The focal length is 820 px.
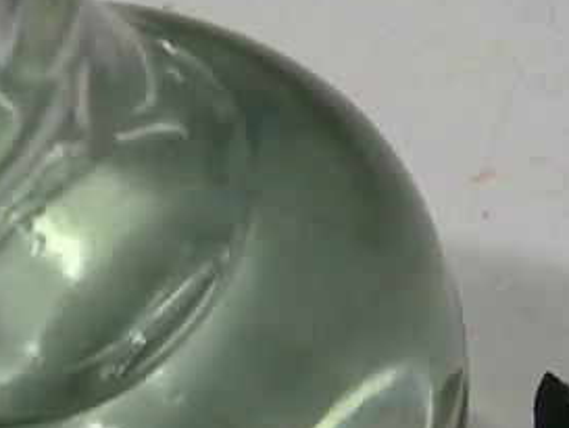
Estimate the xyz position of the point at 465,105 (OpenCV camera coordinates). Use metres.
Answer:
(0.047, -0.027, 0.212)

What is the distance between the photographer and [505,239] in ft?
0.634

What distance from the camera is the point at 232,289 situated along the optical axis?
73 mm

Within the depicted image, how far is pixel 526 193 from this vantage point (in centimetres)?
19.8

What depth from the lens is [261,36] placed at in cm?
23.3

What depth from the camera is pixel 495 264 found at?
19.1 centimetres

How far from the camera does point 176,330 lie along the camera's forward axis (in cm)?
7.1

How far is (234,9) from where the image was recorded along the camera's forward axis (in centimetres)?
24.0

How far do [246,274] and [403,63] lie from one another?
0.518 feet

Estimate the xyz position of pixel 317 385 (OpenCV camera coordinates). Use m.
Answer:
(0.003, 0.016, 0.075)

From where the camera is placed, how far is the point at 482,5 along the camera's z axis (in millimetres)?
225

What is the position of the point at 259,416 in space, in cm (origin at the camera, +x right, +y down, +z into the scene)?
(-0.2, 1.8, 7.2)

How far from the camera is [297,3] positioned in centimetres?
23.7
